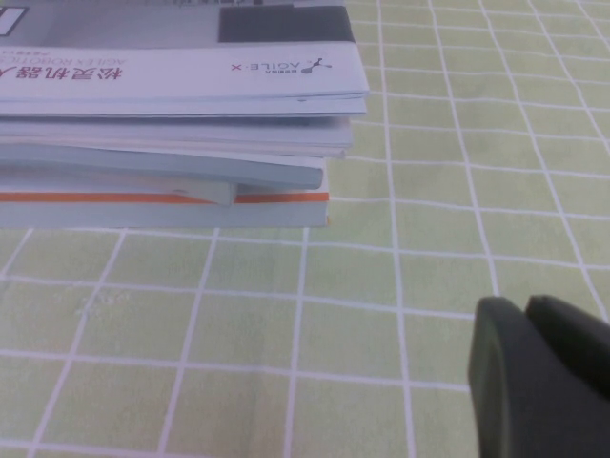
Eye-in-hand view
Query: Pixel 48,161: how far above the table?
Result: 4.0 centimeters
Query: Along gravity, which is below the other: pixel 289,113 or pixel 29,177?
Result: pixel 29,177
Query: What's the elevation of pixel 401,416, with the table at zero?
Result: 0.0 centimeters
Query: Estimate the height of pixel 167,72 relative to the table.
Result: 6.4 centimeters
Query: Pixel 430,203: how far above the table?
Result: 0.0 centimeters
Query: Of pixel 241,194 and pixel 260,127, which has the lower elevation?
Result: pixel 241,194
